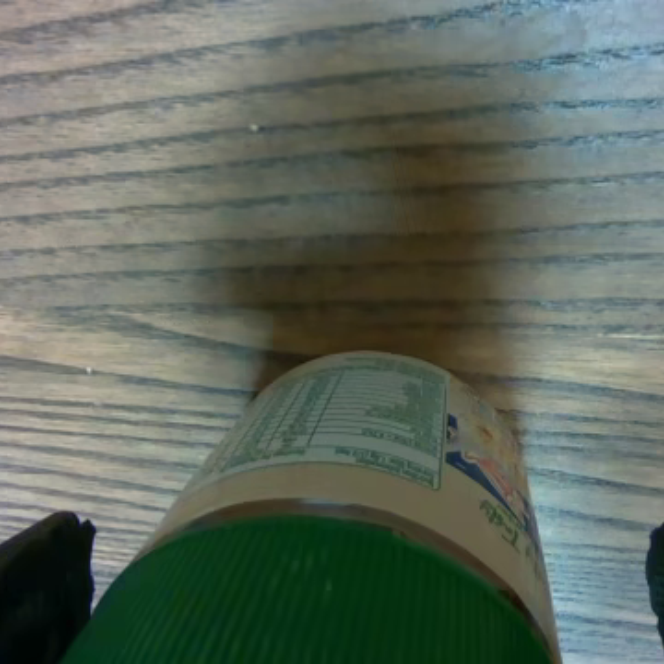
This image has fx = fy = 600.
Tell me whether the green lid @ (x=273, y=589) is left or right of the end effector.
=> Left!
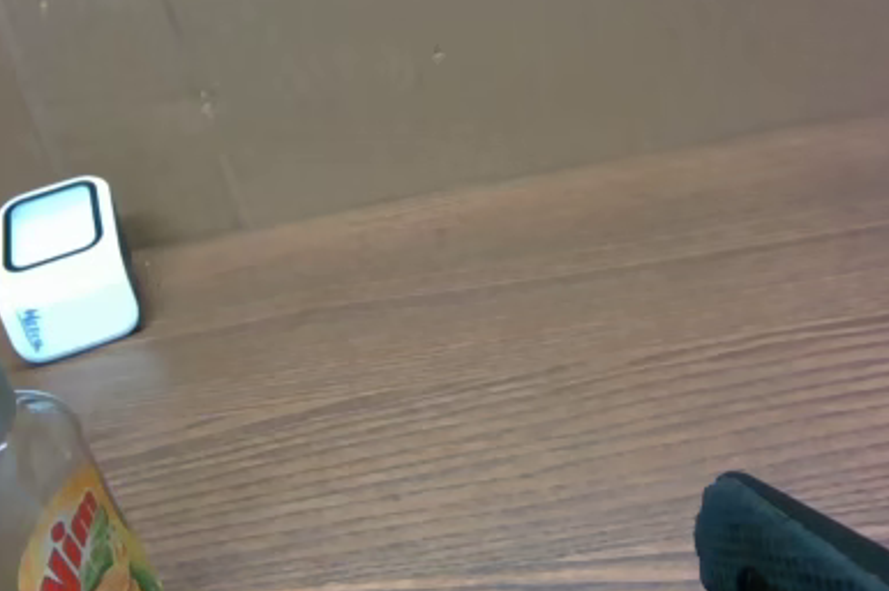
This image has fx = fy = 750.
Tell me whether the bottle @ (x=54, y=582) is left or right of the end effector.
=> Left!
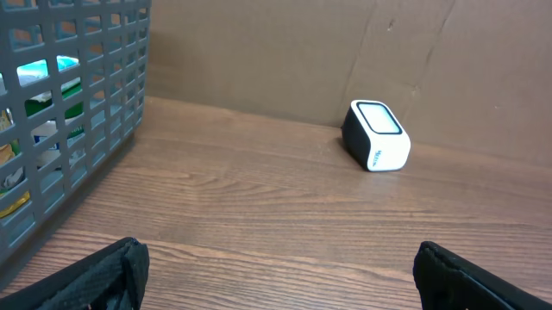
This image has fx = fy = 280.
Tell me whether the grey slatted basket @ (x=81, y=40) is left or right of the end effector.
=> Left!
